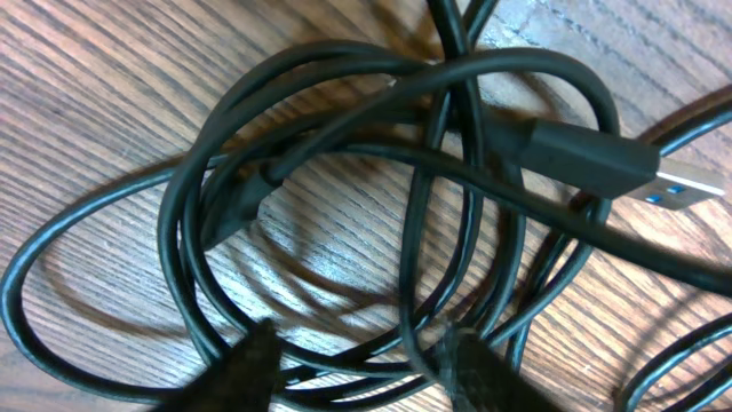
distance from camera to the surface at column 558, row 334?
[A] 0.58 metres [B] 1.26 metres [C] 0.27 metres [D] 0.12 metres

D

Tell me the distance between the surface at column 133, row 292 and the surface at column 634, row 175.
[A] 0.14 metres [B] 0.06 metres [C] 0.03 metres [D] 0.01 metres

A

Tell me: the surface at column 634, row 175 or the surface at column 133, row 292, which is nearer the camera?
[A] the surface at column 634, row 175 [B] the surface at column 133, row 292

A

